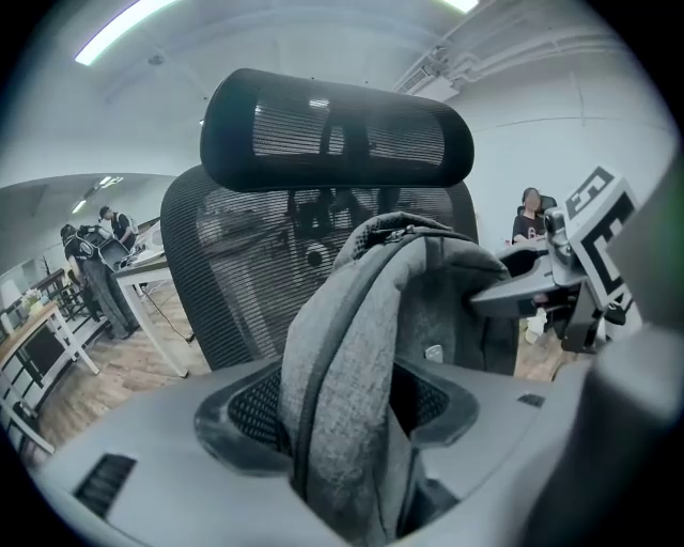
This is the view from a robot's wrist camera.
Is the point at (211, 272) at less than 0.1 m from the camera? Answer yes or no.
no

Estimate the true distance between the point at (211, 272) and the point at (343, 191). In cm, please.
18 cm

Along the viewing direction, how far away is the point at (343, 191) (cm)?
19 cm

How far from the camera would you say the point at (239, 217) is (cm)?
15 cm

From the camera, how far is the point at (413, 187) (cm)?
22 cm

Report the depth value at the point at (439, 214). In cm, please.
24 cm

